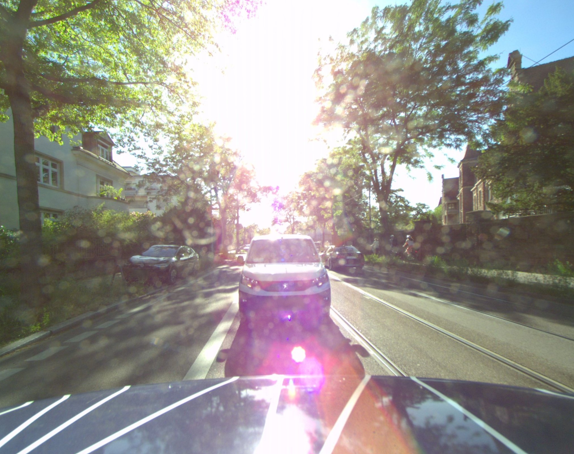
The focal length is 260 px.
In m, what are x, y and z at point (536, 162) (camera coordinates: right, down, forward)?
(13.86, -3.49, 14.92)

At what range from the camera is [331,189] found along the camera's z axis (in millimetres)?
26180

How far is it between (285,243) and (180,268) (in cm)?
695

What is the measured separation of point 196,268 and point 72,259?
504 centimetres

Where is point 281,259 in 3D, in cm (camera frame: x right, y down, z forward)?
(-13, 74, 574)

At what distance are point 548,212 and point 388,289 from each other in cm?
1777

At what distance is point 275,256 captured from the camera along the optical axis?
22.3 feet

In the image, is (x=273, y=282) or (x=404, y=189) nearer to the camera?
(x=273, y=282)

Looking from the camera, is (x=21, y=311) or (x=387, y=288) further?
(x=387, y=288)

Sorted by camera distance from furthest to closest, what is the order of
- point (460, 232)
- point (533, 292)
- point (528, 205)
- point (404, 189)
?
point (404, 189) > point (528, 205) > point (460, 232) > point (533, 292)

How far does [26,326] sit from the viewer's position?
4.57m

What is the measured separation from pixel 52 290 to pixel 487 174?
2095 cm

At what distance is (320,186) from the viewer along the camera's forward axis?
84.2 ft

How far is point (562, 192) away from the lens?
49.8ft

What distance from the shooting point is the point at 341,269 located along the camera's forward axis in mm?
12810

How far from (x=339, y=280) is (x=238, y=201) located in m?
31.2

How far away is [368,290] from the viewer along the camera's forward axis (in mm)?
8842

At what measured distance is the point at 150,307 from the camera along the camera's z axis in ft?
23.0

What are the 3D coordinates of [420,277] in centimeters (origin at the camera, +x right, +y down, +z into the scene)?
(597, 229, 1150)

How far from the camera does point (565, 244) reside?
30.2 feet

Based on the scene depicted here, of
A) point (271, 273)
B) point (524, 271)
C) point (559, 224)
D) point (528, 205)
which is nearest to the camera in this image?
point (271, 273)

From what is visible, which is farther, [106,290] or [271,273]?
[106,290]

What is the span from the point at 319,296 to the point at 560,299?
6.51 metres
